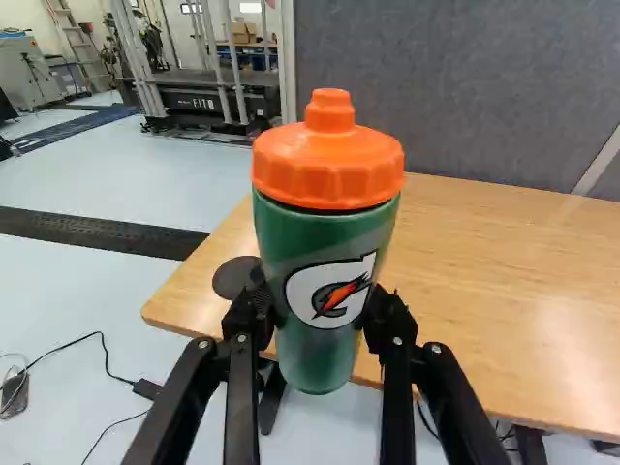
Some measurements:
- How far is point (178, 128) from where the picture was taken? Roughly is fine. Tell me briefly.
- Along the camera's viewing axis, point (178, 128) is 299 cm out.
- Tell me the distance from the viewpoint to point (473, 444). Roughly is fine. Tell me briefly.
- Point (473, 444) has a depth from the camera of 8 cm.
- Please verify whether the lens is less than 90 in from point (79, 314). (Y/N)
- Y
